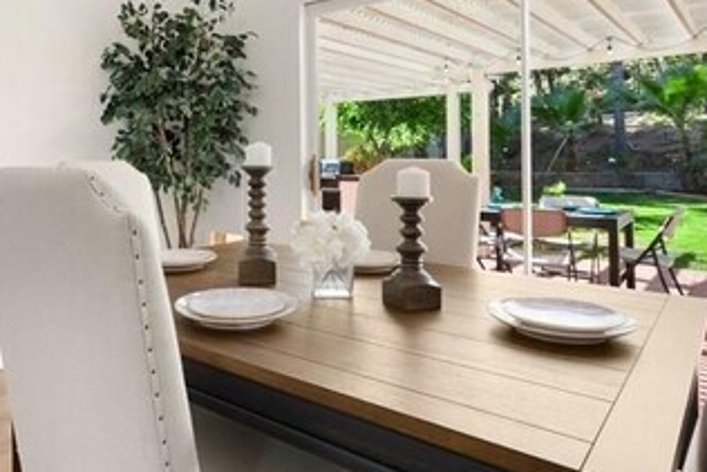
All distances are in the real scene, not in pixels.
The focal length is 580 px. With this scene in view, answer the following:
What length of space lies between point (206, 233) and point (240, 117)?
898mm

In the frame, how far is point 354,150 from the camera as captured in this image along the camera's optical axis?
11.6ft

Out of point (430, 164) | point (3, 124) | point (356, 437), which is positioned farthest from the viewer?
point (3, 124)

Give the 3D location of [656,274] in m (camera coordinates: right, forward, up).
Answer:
(1.48, 3.34, -0.16)

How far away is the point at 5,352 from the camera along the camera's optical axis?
1.02 metres

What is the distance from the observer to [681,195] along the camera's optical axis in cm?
282

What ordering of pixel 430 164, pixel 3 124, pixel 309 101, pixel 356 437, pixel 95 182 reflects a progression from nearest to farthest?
pixel 95 182
pixel 356 437
pixel 430 164
pixel 3 124
pixel 309 101

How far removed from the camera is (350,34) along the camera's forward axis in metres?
3.48

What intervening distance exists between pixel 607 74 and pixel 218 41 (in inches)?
84.3

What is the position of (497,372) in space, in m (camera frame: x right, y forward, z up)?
(0.22, 1.05, -0.21)

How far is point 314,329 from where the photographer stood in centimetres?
123

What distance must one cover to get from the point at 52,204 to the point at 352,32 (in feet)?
9.69

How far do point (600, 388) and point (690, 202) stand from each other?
211cm

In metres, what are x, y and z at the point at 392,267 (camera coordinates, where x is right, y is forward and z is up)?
(0.10, 1.80, -0.08)

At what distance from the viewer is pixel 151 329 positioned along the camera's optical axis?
2.57 ft

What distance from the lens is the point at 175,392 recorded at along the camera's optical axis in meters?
0.83

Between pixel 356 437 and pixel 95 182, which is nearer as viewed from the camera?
pixel 95 182

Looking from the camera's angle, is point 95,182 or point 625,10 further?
point 625,10

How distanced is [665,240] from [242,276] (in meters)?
2.25

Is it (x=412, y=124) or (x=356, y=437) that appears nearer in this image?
(x=356, y=437)

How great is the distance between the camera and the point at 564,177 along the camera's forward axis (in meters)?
2.98

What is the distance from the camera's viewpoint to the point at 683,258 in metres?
3.04

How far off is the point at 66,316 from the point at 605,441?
2.47ft
